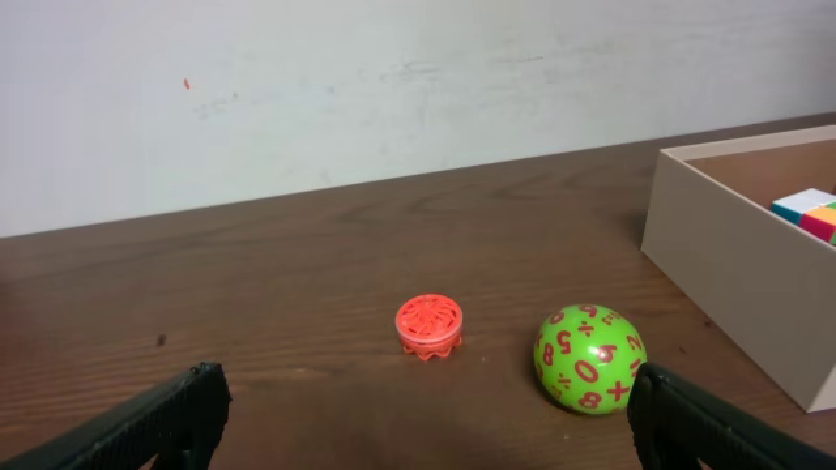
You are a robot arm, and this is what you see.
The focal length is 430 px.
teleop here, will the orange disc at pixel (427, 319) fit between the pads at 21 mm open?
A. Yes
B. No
B. No
